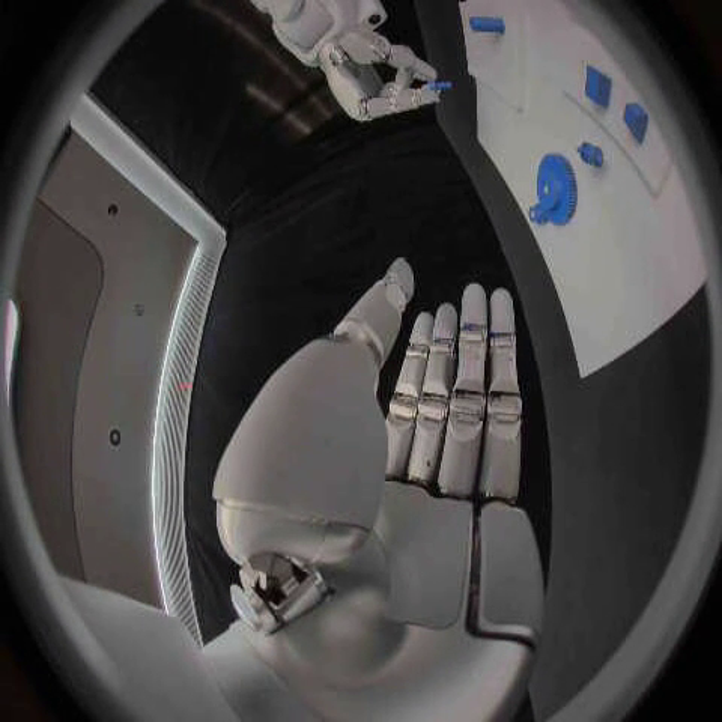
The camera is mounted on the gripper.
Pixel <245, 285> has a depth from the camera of 1.15 m.
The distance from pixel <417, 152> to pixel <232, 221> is 1.59 m.
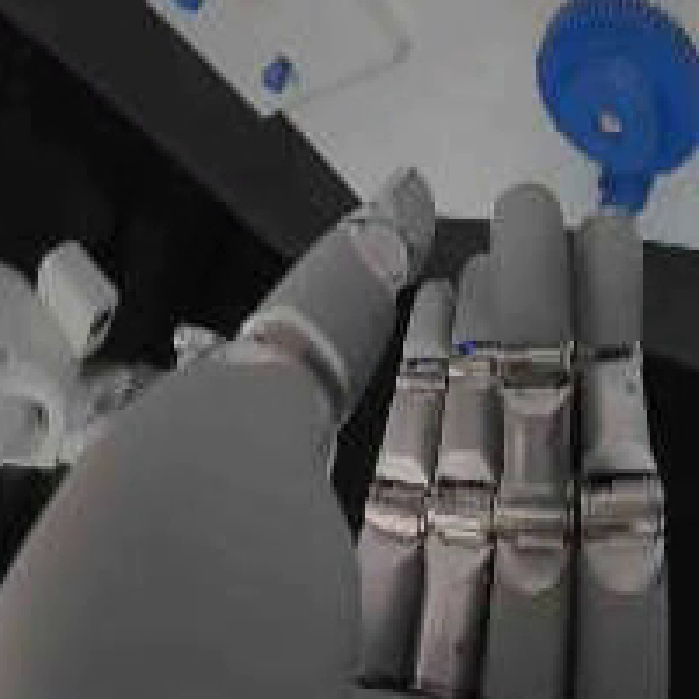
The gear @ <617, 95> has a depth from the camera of 0.13 m.
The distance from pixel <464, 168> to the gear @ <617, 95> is 0.13 m.
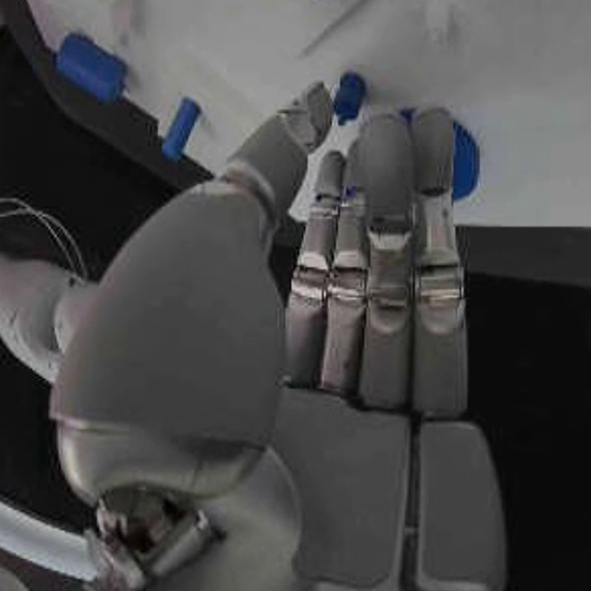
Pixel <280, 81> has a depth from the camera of 0.14 m.
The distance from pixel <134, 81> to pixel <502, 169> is 0.30 m.
